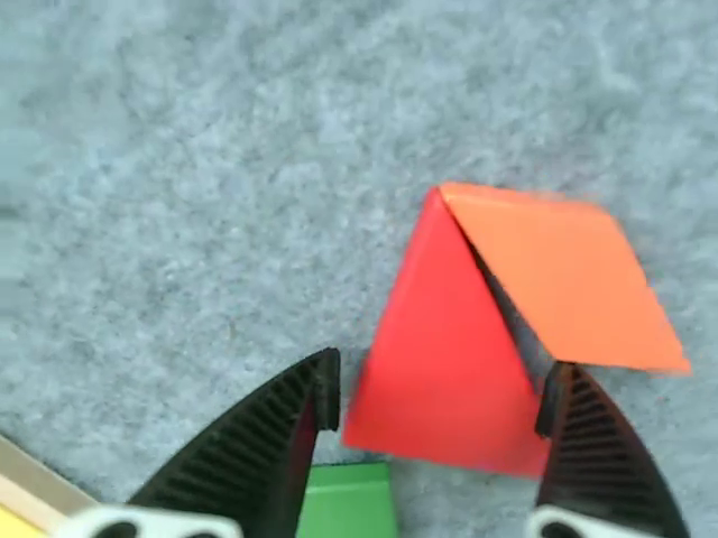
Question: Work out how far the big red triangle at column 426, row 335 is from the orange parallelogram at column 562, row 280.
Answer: About 31 millimeters

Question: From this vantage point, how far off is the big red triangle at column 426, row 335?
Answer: About 112 millimeters

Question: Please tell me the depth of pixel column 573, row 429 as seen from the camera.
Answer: About 94 millimeters

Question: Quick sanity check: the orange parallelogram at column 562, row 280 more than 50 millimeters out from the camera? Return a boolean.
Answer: True

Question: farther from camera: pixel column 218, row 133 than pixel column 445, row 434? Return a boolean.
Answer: False

